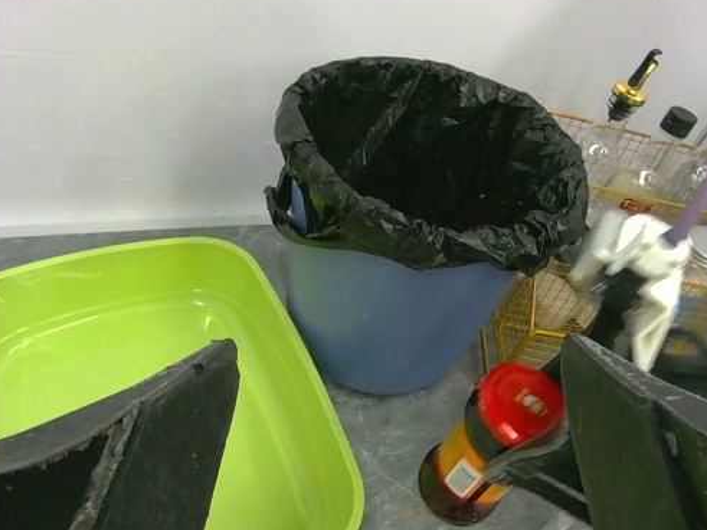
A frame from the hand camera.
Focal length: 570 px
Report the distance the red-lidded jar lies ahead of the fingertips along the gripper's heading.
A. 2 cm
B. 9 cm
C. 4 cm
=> B
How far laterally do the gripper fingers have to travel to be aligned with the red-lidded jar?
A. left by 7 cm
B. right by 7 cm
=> B
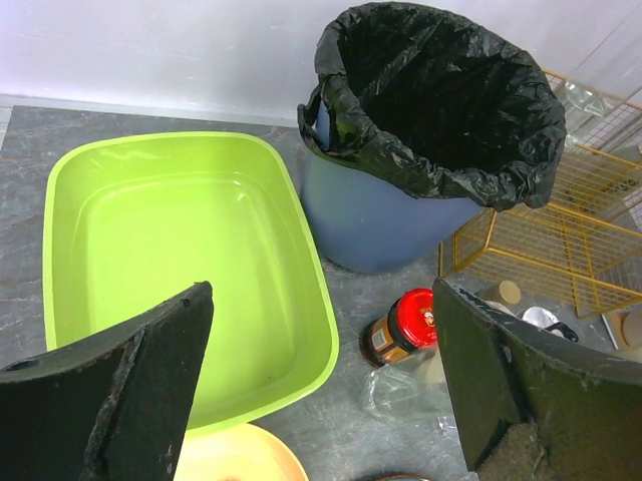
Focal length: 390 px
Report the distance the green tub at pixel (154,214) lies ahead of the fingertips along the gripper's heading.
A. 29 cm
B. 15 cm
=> A
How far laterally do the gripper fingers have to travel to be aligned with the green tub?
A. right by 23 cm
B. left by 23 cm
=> B
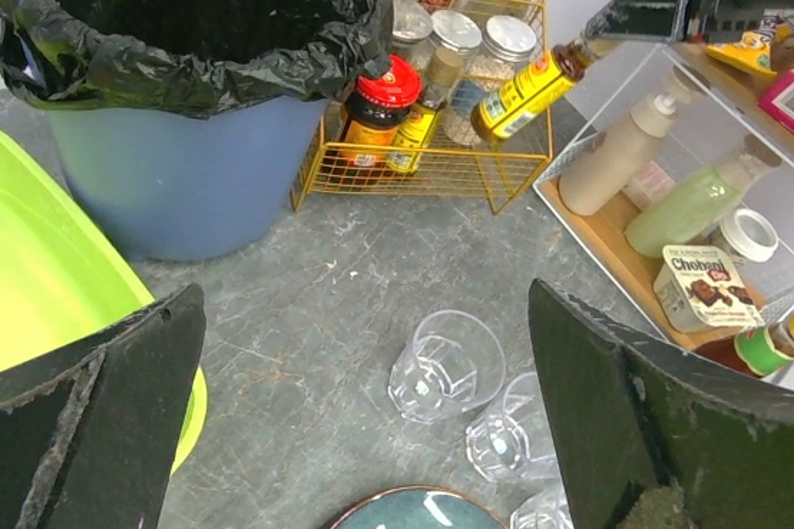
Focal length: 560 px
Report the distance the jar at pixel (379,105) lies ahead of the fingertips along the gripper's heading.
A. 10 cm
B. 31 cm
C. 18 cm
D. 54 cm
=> B
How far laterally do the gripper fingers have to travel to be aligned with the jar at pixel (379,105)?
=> Right by 1 cm
